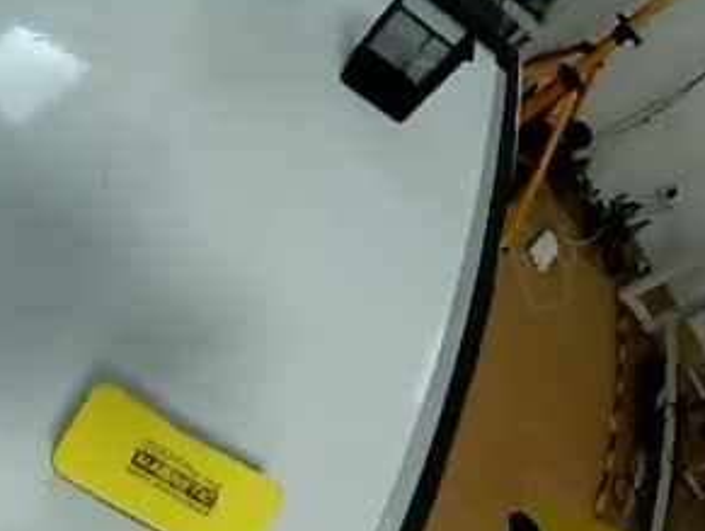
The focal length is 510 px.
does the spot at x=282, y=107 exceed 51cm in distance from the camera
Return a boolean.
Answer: false
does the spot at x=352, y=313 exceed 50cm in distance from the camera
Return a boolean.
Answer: false
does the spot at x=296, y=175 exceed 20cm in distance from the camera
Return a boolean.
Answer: true
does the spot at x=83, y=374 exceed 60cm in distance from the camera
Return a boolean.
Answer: false
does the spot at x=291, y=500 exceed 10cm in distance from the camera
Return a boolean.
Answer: true
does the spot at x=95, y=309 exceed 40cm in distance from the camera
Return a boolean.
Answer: false
